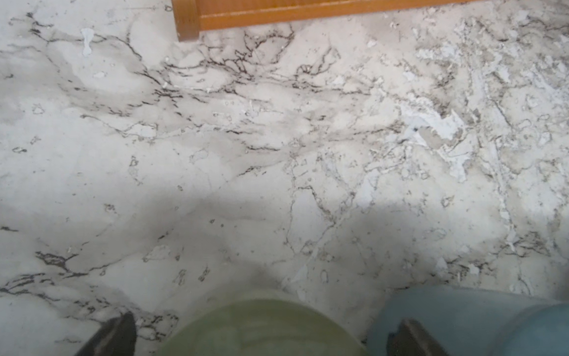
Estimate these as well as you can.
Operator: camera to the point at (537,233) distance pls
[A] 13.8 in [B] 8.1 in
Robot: [B] 8.1 in
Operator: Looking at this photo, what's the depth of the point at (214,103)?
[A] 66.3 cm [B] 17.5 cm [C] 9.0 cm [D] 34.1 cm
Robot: [B] 17.5 cm
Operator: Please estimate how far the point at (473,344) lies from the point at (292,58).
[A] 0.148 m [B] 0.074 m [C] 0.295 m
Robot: [A] 0.148 m
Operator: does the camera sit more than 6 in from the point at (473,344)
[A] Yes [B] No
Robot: [B] No
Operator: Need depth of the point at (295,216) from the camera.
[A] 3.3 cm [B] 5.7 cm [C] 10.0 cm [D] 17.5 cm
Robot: [D] 17.5 cm
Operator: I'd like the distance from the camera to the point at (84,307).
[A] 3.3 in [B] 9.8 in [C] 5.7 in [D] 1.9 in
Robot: [C] 5.7 in
